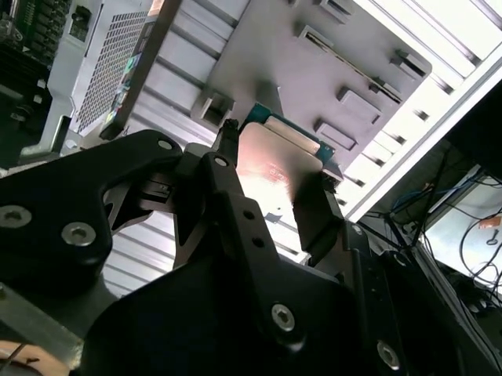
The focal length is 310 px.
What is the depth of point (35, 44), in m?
0.33
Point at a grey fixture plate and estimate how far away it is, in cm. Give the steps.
Pixel: (265, 51)
Endpoints: (236, 28), (392, 115)
Size in the image = √((392 − 236)² + (115 − 28)²) = 179 px
Real size ≈ 21.5 cm
Distance from the camera = focal length × real size ÷ size in the image = 310 × 21.5 ÷ 179 = 37.2 cm
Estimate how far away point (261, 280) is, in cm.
6.8
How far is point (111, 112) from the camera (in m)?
0.35
